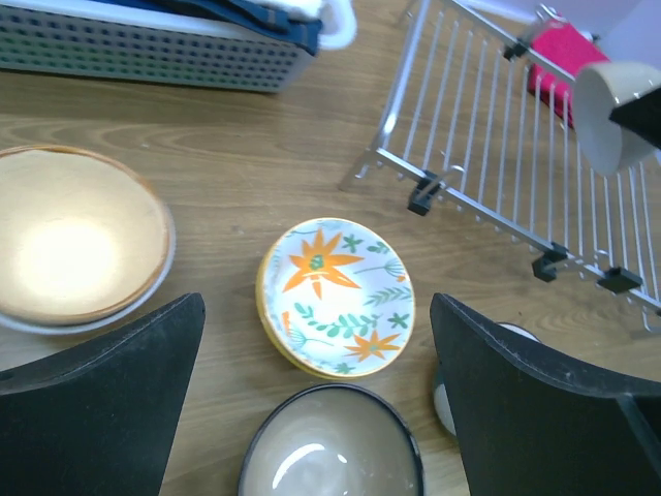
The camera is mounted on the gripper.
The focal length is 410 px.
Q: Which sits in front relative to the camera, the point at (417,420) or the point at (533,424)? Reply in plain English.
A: The point at (533,424) is nearer.
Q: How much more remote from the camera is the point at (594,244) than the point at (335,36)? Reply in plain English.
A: 7.7 in farther.
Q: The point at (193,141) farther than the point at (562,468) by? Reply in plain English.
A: Approximately 11.9 in.
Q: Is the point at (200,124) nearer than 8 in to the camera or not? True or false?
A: false
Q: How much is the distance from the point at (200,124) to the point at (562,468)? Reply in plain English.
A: Around 15.2 in, point to point.
